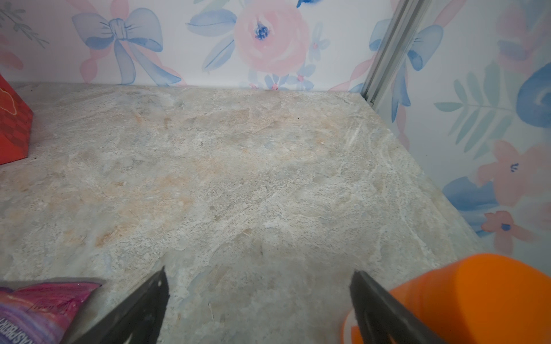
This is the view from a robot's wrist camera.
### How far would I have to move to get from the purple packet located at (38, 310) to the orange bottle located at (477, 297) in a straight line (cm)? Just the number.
23.1

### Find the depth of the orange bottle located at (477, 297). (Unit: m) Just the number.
0.067

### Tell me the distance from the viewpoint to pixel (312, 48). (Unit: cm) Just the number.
38.6

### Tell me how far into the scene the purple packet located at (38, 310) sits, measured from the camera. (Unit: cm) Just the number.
12.5

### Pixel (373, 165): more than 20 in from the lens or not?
no

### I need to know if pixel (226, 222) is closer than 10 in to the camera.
yes

